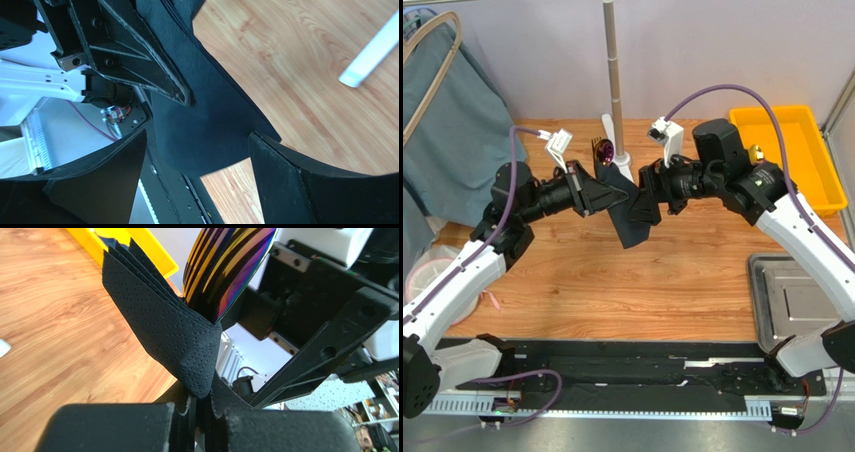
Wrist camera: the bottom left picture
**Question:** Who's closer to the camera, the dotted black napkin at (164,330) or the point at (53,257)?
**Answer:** the dotted black napkin at (164,330)

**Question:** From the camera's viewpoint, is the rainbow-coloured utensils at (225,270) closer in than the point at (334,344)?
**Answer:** yes

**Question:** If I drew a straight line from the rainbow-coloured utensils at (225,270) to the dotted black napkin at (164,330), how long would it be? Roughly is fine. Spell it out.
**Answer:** thirty-five millimetres

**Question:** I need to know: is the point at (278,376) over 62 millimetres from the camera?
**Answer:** yes

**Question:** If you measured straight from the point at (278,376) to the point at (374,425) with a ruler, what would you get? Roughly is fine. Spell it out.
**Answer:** four thousand six hundred fifty-five millimetres

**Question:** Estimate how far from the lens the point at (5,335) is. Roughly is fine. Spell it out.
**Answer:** three hundred twenty-six millimetres

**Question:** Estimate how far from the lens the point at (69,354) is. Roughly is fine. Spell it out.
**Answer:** three hundred eighty-four millimetres

